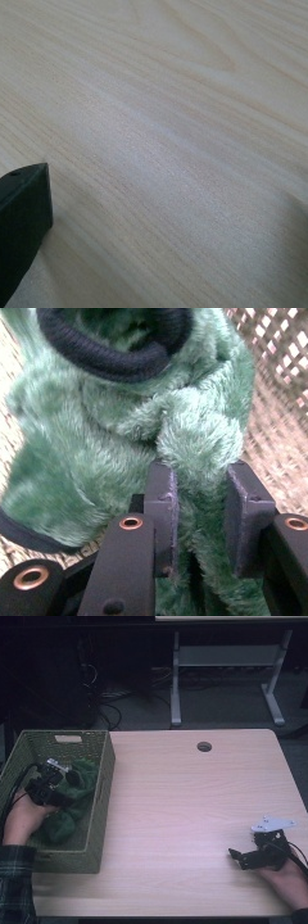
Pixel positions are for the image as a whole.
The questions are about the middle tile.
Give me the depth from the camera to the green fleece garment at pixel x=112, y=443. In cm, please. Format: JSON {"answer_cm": 11.8}
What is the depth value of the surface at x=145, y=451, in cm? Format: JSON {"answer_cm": 11.5}
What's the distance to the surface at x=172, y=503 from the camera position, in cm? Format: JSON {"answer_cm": 7.9}
